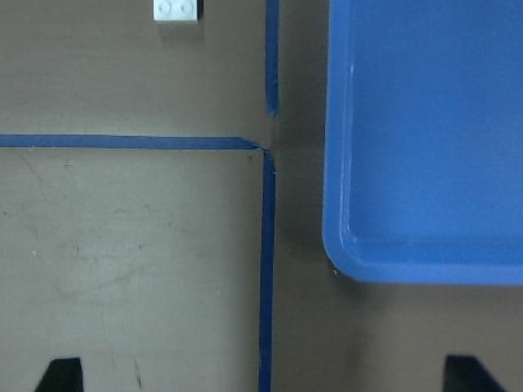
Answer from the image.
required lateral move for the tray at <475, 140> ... right
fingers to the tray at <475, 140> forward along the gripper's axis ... 31 centimetres
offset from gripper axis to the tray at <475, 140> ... right: 18 centimetres; up: 3 centimetres
